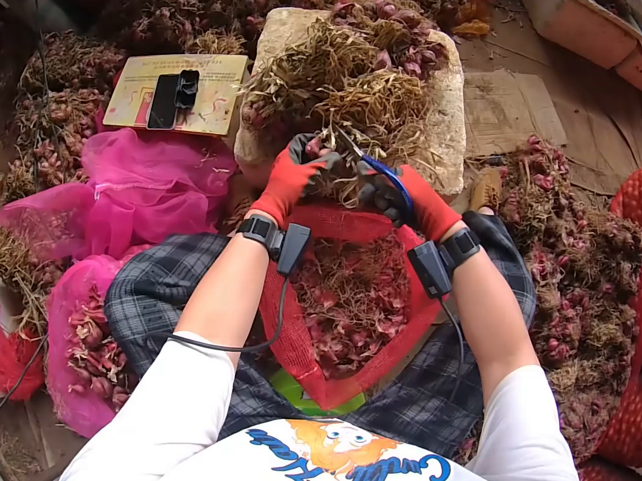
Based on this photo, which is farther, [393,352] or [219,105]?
[219,105]

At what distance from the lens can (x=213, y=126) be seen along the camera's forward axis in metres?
0.67

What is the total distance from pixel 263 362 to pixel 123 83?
876 millimetres

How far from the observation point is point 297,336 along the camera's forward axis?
0.51 m

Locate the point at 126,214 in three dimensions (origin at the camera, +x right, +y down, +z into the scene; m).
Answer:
(-0.416, -0.051, 0.583)

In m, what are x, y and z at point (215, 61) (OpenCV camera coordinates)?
(-0.262, -0.464, 0.685)

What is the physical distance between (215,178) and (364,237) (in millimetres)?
390

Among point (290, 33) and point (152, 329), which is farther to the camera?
point (290, 33)

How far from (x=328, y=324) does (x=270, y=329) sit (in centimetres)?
10.4

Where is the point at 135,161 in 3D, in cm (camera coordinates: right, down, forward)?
(-44.1, -18.7, 64.1)

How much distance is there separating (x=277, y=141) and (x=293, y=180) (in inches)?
6.18

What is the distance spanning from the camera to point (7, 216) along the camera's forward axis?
1.923 ft

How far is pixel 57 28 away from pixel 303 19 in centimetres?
101.6

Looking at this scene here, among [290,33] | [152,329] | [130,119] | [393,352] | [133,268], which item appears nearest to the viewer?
[152,329]

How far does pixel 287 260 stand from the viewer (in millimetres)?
401

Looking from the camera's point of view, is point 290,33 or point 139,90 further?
point 139,90

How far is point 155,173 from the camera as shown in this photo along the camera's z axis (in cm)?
67.3

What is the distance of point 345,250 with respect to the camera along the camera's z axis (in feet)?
1.77

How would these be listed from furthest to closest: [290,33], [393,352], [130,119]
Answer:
[130,119] > [290,33] > [393,352]

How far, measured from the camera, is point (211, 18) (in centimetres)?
73.5

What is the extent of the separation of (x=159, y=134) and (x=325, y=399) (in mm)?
699

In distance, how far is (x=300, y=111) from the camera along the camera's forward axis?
0.51 metres

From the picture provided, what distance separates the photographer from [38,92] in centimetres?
63.9
